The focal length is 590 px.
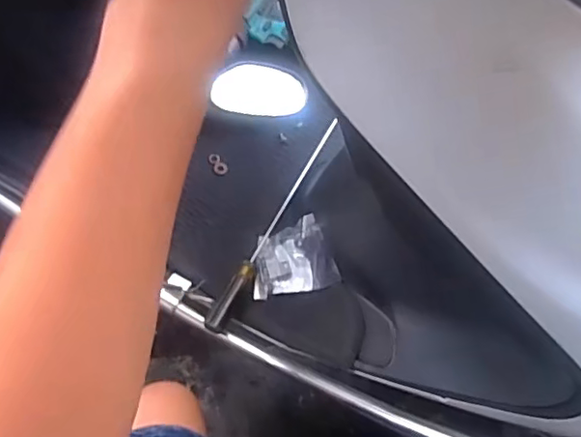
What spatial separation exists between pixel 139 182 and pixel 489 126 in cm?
17.2

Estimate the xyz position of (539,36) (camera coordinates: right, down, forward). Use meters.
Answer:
(0.113, -0.083, 0.267)

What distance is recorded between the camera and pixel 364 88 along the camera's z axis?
0.968ft

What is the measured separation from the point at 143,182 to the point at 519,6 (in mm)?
182

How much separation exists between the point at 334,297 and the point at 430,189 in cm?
37.4

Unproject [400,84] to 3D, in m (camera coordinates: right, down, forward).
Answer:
(0.054, -0.066, 0.291)

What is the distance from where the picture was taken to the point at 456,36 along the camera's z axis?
275 millimetres

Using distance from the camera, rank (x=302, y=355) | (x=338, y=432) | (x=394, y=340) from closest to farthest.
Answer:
(x=394, y=340), (x=302, y=355), (x=338, y=432)

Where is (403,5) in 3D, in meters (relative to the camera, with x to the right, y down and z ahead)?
(0.053, -0.099, 0.274)

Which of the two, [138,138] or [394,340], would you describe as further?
[394,340]

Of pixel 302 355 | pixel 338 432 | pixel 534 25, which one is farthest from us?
pixel 338 432

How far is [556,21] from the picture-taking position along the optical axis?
0.863 feet

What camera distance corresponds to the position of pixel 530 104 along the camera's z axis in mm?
282

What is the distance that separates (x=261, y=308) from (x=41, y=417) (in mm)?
498

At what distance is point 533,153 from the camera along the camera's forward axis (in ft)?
0.96

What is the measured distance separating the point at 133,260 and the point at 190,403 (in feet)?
1.44

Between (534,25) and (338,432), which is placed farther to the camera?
(338,432)

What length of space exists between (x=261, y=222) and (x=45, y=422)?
0.59 meters

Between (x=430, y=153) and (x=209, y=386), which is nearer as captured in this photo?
(x=430, y=153)

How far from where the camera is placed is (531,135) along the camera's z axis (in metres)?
0.29

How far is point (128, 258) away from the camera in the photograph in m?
0.23

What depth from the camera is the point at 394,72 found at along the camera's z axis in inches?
11.37

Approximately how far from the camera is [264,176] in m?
0.81
